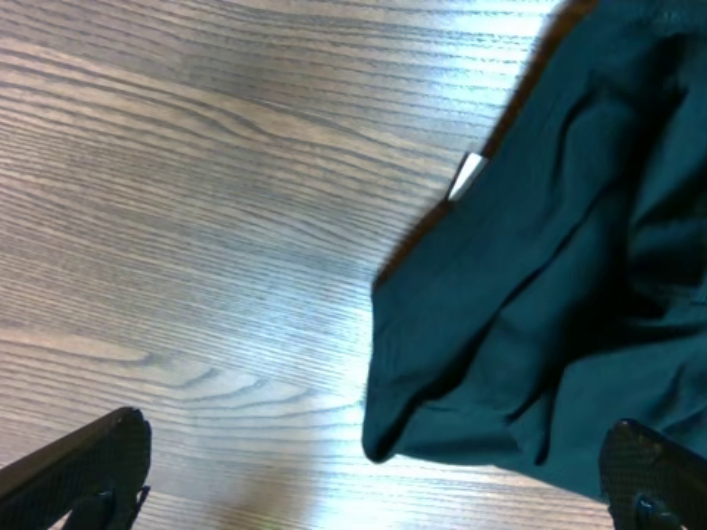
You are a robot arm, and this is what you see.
What left-right shift would put the TCP in line with the black T-shirt seen at <613, 252>? Tell me briefly.
For the black T-shirt seen at <613, 252>: 11.9 centimeters right.

What left-right shift would put the TCP in line with the small white label seen at <466, 174>? Tell me briefly.
For the small white label seen at <466, 174>: 4.4 centimeters right.

find the forward offset of the black T-shirt seen at <613, 252> from the fingertips along the tool axis
Tell me briefly.
Roughly 15.0 centimeters ahead of the tips.

what is distance of the small white label seen at <466, 174> to the camera
Tell me briefly.
Roughly 24.3 centimeters.

